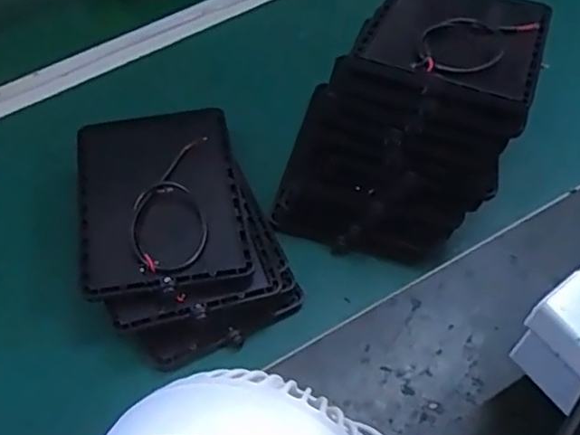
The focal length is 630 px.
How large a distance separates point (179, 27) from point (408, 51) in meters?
0.30

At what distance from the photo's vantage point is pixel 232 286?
1.400 ft

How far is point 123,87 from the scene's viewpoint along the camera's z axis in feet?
2.11

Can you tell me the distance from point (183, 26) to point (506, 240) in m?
0.39

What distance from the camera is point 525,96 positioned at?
1.410 feet

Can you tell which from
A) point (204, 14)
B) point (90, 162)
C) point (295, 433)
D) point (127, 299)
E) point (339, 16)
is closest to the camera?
point (295, 433)

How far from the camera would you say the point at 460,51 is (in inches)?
17.89

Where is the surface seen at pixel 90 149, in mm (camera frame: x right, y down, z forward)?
(-155, -53, 476)

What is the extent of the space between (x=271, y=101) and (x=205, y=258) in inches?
14.05

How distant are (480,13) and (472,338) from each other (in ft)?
0.80

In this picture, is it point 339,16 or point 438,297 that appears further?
point 339,16

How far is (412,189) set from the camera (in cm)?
45.7

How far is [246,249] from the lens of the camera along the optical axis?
431 mm

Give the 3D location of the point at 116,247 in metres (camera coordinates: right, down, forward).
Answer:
(-0.119, 0.020, 0.421)

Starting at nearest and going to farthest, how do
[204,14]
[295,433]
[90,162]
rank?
[295,433]
[90,162]
[204,14]

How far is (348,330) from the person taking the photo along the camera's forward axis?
1.419 feet

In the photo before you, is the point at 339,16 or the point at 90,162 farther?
the point at 339,16

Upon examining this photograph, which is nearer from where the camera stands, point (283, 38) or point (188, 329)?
point (188, 329)

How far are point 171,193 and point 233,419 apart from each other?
0.771ft

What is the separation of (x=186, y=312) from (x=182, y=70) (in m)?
0.35

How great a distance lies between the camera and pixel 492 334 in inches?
17.09

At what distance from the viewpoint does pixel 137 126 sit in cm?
48.6

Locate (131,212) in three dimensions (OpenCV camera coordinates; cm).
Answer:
(-11.3, -0.4, 44.0)
